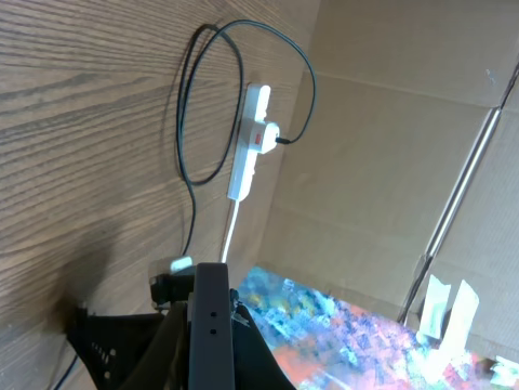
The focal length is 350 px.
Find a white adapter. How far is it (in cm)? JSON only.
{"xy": [260, 133], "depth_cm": 57.3}
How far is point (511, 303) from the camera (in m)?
0.845
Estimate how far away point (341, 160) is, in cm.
92.9
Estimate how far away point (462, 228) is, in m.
0.848
